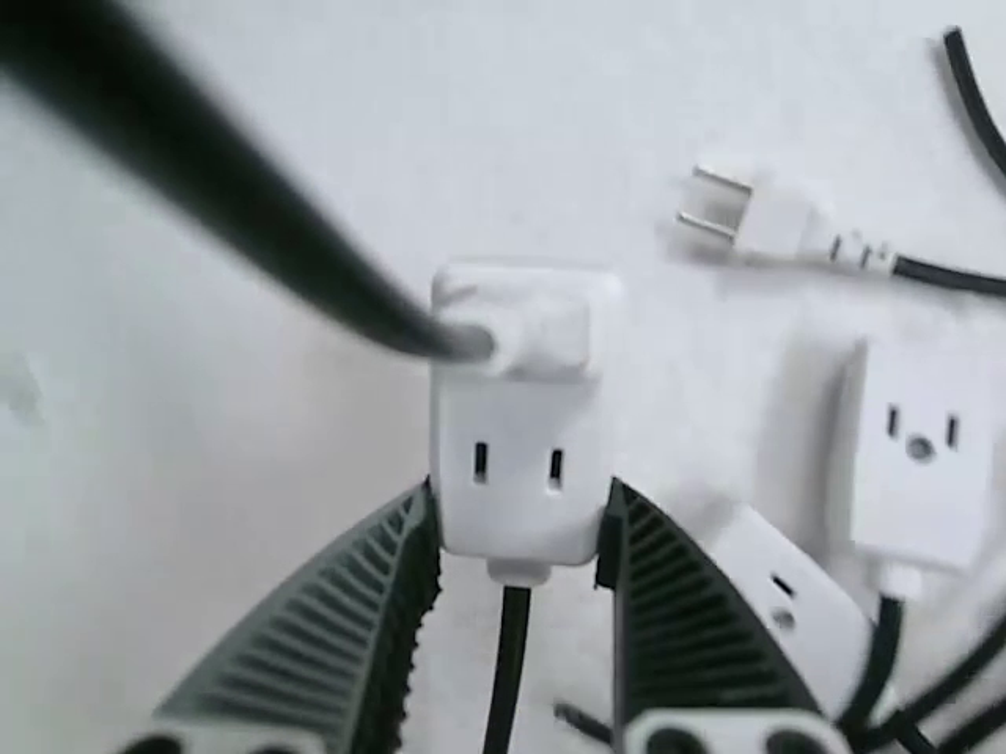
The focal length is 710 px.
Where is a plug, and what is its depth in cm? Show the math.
Pixel: (909, 472)
Edge pixels: (898, 594), (923, 342)
Size in pixels = √((923 − 898)² + (594 − 342)²) = 253 px
Physical size ≈ 5.7 cm
Depth = focal length × physical size / size in pixels = 710 × 5.7 / 253 = 16.0 cm
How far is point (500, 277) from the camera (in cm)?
10.5
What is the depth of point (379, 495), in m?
0.209
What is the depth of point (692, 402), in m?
0.190
